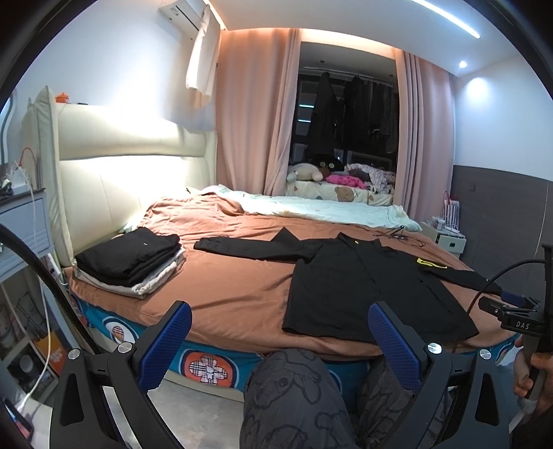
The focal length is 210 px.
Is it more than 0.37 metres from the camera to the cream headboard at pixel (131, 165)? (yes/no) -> Yes
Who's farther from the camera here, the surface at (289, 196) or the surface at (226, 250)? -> The surface at (289, 196)
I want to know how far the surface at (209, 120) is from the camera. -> 1.69 metres
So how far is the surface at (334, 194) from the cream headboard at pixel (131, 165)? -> 1.75 metres
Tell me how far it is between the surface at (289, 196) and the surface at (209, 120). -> 1.08 metres
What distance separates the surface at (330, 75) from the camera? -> 2.05 metres
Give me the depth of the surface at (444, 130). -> 1.50 metres
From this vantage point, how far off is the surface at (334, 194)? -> 2.01 metres
